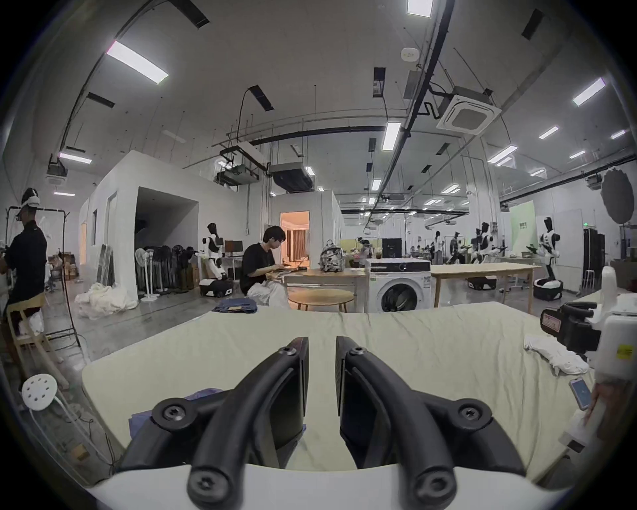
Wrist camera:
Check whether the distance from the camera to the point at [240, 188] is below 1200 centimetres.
yes
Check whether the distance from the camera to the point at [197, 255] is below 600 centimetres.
yes
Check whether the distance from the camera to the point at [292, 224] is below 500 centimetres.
no
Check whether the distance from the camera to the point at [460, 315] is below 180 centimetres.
yes
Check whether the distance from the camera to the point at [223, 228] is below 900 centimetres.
yes
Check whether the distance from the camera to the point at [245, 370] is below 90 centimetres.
yes
